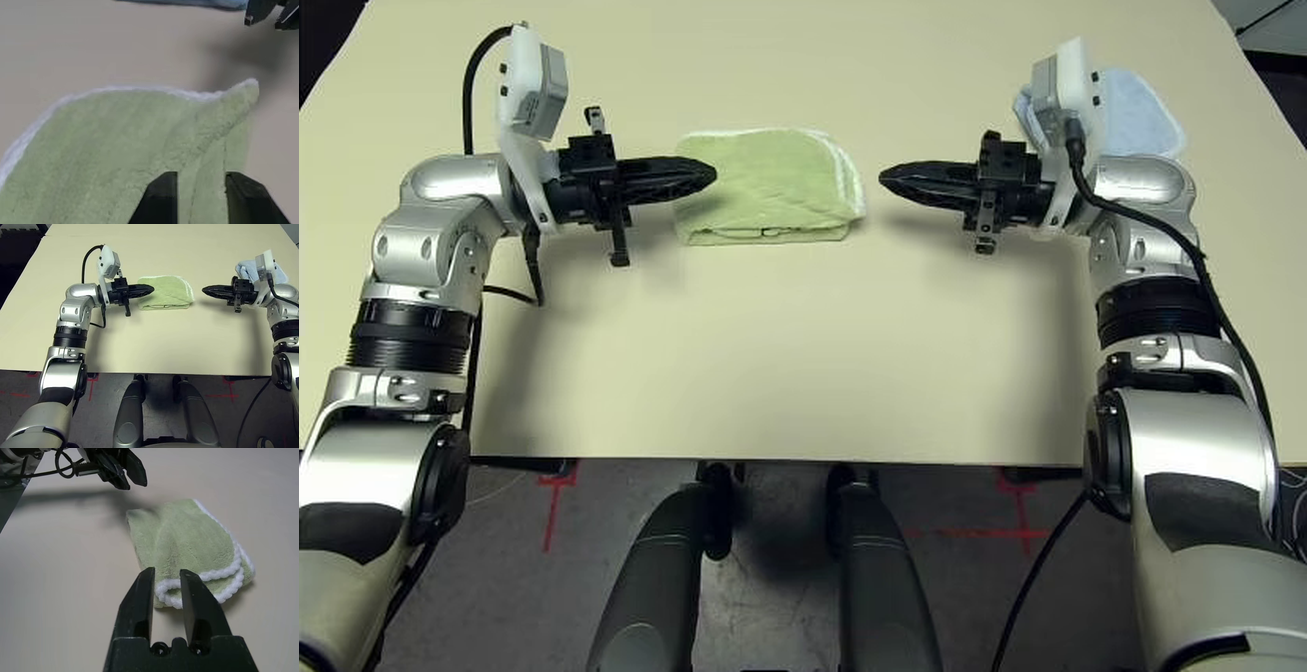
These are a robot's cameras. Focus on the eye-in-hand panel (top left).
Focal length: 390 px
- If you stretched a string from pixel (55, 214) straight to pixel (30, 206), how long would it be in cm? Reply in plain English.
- The distance is about 1.6 centimeters.
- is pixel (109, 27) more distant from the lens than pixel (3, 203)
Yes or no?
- yes
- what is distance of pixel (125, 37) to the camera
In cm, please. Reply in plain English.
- It's roughly 37.3 centimeters from the lens.
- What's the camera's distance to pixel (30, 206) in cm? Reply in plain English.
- I'd estimate 19.8 centimeters.
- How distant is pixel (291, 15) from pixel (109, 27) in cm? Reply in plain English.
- approx 19.1 centimeters
